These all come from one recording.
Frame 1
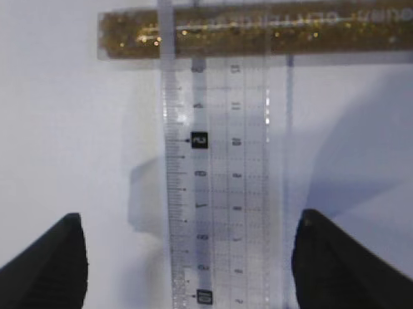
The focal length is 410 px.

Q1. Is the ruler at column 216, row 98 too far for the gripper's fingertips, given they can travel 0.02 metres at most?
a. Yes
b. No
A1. a. Yes

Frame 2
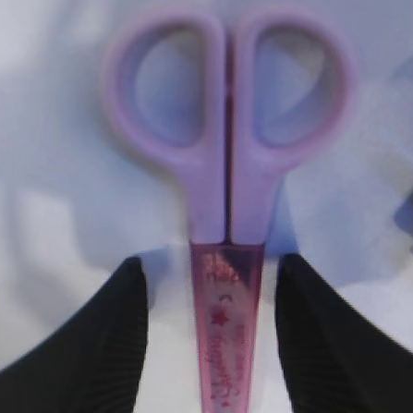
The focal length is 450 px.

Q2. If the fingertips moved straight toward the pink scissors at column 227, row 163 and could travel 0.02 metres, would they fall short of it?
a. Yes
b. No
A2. a. Yes

